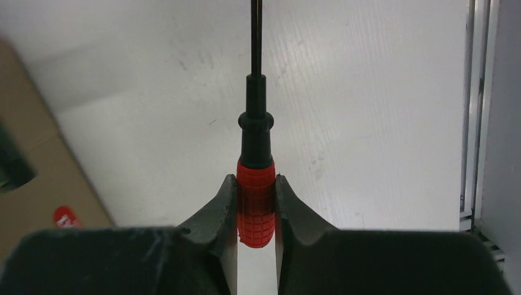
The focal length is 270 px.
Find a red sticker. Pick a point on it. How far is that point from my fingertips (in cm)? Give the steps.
Where the fingertips would meet: at (258, 181), depth ≈ 14.9 cm
Red sticker: at (66, 220), depth ≈ 27.5 cm
Ahead = object depth - fingertip depth = 27.5 - 14.9 = 12.6 cm
Right of the fingertips ≈ -20.3 cm
Down from the fingertips ≈ 5.7 cm
Total distance = √(ahead² + right² + down²) = √(12.6² + (-20.3)² + 5.7²) = 24.6 cm
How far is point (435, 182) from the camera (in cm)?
34.7
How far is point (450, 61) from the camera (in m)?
0.282
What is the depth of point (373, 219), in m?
0.368
